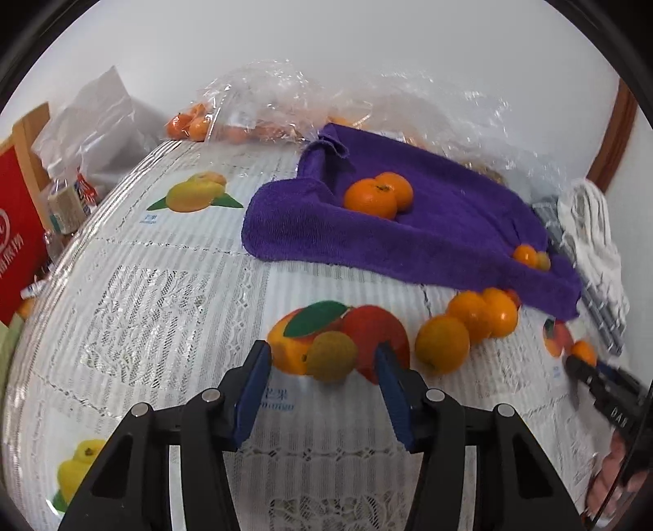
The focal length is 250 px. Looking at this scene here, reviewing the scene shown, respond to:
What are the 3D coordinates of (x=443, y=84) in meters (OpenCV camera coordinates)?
(0.191, -0.315, 0.269)

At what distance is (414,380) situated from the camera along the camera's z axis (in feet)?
0.263

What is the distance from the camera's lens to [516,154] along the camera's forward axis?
278mm

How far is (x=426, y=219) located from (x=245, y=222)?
0.171 metres

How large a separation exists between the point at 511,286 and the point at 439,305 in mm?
83

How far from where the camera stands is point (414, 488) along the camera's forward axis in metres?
0.088

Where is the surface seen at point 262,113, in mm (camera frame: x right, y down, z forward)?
(-74, -207, 248)

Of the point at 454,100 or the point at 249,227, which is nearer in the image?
the point at 249,227

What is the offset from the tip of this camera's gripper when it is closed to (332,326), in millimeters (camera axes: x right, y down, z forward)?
(6, -10, 11)

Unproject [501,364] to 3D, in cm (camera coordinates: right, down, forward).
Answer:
(13.3, 6.0, 14.5)

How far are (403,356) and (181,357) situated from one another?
0.123m

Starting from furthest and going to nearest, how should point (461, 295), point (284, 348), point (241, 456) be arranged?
1. point (461, 295)
2. point (284, 348)
3. point (241, 456)

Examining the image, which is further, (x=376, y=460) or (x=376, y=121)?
(x=376, y=121)

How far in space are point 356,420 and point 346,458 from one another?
0.068ft

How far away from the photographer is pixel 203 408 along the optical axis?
66 millimetres

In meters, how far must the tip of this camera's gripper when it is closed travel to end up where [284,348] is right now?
0.020

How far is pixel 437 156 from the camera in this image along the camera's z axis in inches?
11.34

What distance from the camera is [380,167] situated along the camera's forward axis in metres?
0.282

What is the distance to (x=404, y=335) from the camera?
14.7cm

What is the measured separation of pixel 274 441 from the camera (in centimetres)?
9.7

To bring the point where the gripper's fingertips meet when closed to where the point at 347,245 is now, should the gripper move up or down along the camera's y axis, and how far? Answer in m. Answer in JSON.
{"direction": "up", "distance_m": 0.059}

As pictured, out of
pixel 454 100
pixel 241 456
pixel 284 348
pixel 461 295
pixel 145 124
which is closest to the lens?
pixel 241 456

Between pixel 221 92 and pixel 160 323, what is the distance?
292 millimetres

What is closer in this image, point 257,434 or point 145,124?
point 257,434

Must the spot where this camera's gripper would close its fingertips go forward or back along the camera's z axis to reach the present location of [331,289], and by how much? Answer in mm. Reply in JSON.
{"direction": "forward", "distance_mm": 28}

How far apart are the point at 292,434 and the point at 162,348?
0.264 feet

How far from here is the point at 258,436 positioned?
97 mm
